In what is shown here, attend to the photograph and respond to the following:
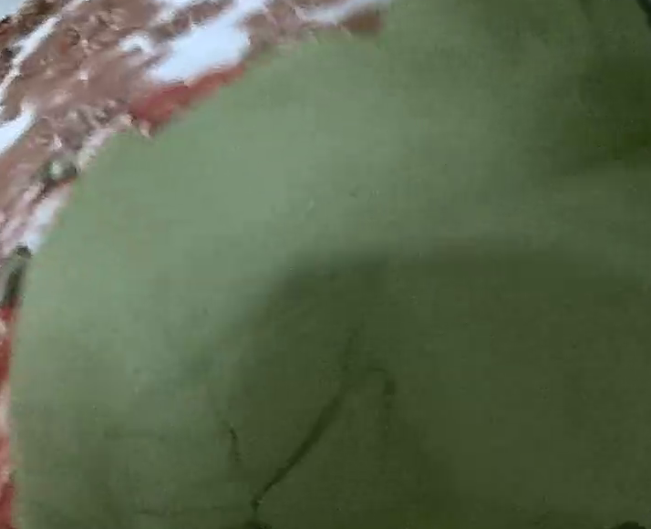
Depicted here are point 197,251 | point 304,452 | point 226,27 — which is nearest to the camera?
point 304,452

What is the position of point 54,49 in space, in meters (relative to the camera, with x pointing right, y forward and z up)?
(-0.296, 0.516, 0.238)

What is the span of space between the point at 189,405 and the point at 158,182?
0.09 metres

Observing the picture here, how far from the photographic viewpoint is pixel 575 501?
10.3 centimetres

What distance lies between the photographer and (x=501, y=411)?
0.394 ft

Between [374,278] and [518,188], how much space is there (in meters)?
0.06

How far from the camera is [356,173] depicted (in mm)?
188

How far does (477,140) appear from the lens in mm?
184

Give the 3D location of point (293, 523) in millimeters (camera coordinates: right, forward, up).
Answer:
(-9, 119, -58)

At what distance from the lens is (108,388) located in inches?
6.43

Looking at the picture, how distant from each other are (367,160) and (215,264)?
6.0 centimetres

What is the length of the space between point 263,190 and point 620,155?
0.391 feet

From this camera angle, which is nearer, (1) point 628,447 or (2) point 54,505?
(1) point 628,447

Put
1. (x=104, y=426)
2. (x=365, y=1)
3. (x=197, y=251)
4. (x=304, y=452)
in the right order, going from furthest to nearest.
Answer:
(x=365, y=1) → (x=197, y=251) → (x=104, y=426) → (x=304, y=452)

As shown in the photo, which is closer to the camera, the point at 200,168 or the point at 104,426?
the point at 104,426

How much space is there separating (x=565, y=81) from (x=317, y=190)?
0.10m

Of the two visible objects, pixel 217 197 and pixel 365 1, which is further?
pixel 365 1

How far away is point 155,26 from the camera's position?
1.464 ft

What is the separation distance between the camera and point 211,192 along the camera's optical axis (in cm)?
19.6

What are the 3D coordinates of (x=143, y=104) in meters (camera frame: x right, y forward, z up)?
(-0.121, 0.341, 0.106)

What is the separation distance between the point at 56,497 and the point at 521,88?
0.21 m

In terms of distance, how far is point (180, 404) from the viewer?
15.1 cm

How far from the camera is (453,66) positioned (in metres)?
0.21
